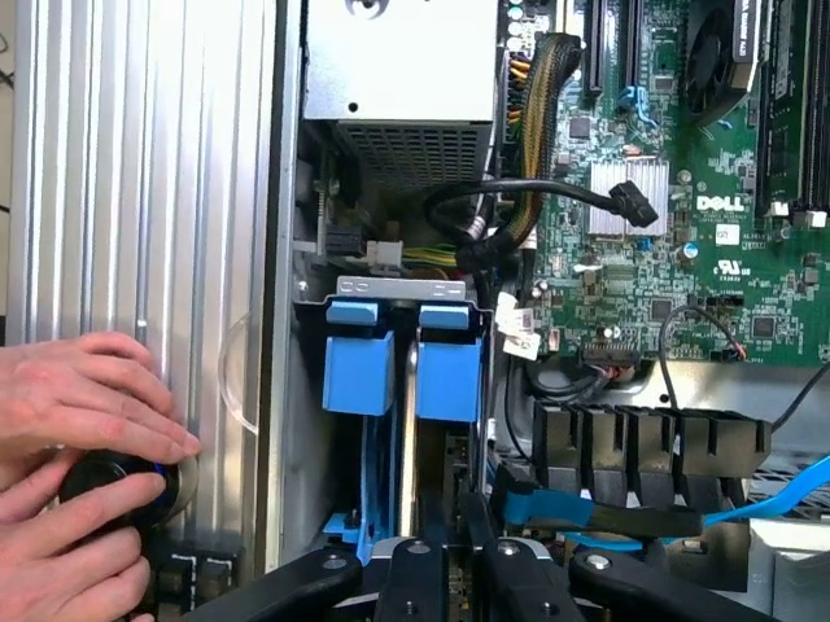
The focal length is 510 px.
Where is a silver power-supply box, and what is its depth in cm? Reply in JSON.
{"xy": [402, 70], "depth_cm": 16.7}
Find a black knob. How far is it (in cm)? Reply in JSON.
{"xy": [101, 467], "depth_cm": 30.1}
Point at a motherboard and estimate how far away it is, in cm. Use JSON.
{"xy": [735, 246], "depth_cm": 30.0}
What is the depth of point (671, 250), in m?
0.30
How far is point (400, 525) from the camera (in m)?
0.19
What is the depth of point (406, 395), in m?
0.18
